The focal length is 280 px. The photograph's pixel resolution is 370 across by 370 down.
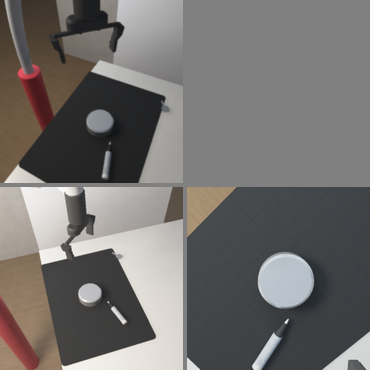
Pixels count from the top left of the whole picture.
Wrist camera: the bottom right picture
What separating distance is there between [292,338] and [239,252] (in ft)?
0.563

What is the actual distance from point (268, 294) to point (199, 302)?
123 millimetres

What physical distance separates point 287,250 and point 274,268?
1.87 inches

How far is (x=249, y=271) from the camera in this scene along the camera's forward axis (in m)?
0.452

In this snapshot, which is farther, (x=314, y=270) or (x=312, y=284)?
(x=314, y=270)

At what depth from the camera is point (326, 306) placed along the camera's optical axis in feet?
1.537

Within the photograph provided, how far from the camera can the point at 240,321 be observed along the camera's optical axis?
46.9 centimetres

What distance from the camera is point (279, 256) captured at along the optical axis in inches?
16.35

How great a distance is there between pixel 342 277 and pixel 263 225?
15.1 cm

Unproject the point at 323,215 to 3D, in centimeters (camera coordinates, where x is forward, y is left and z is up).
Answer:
(43.8, -6.9, 9.7)

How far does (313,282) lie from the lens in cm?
42.6

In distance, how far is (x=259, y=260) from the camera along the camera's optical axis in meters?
0.449

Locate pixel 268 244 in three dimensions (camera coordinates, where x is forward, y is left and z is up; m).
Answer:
(0.444, 0.015, 0.054)

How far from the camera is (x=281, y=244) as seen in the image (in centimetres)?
44.4

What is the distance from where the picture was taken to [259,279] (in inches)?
16.56
